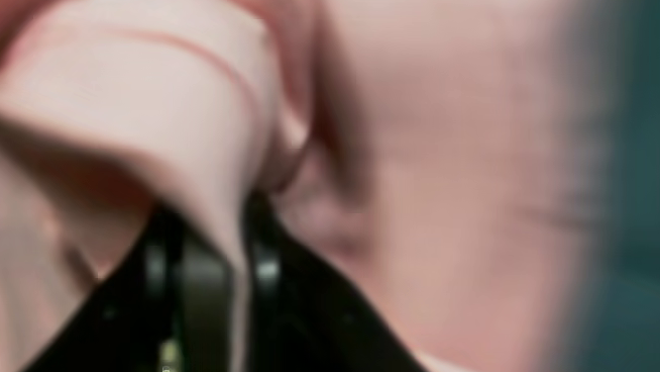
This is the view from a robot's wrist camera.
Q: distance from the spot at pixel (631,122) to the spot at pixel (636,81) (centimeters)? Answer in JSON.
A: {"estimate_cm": 0.9}
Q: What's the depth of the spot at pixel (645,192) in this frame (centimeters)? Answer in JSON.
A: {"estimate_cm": 13.1}
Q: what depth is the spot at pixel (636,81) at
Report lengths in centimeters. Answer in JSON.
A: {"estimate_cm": 13.5}
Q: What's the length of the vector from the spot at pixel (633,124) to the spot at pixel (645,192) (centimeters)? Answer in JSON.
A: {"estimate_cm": 1.5}
